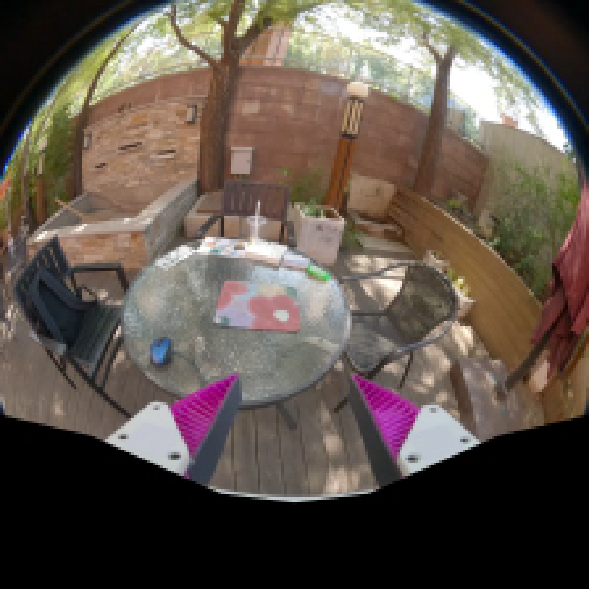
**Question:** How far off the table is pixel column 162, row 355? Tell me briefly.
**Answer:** Pixel column 162, row 355 is 3.5cm above the table.

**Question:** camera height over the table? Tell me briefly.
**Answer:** The lens's height over the table is 51.2cm.

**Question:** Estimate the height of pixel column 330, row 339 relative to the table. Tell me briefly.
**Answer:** Measured up from the table, pixel column 330, row 339 is at 0.0cm.

